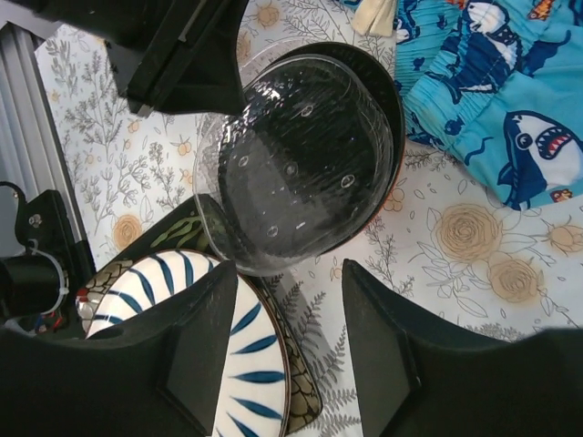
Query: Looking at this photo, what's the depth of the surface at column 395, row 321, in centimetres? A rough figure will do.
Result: That's 8 cm.
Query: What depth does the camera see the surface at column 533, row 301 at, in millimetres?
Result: Close to 221 mm.
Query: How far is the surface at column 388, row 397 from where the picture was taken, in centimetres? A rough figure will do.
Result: The camera is 8 cm from the surface at column 388, row 397.
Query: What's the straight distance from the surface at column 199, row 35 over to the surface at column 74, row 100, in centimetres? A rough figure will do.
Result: I get 29 cm.
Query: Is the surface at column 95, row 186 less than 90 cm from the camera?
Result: Yes.
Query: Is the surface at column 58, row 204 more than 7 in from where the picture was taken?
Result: Yes.
